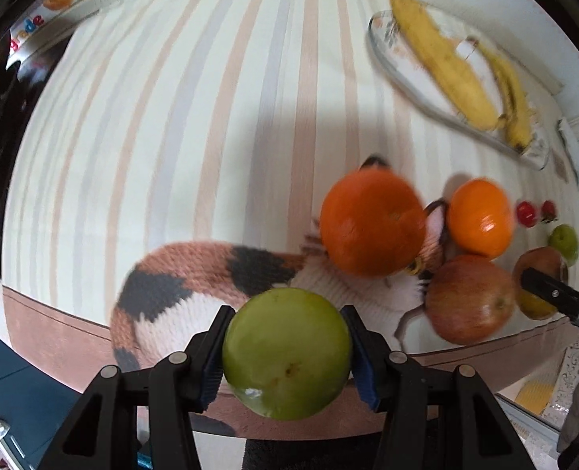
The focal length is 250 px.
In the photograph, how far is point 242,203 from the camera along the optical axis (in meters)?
0.155

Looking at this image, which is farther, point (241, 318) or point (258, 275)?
point (258, 275)

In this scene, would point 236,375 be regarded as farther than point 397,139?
No

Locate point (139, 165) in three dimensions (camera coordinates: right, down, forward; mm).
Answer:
(-112, -53, 153)

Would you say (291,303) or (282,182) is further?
(282,182)

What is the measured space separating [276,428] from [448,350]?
0.491 feet

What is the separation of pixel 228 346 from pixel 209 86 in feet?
0.609

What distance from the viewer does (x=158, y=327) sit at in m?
0.141

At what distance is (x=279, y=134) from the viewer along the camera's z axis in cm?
16.2

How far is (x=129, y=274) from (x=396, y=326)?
19.3cm

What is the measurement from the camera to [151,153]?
0.506 ft

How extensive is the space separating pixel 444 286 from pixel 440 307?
0.014m

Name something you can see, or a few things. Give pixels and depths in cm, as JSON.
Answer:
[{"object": "knitted cat mat", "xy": [173, 290], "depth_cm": 14.5}, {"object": "red-yellow apple", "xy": [469, 299], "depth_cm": 11.2}, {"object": "green apple", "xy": [287, 353], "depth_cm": 7.3}]

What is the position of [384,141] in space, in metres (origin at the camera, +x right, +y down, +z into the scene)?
(0.072, -0.072, 0.167)

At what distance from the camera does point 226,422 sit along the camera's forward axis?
0.446 feet

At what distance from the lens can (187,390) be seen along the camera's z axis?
0.196ft

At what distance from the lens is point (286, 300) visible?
0.087 meters

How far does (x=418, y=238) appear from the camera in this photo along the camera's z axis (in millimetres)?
115
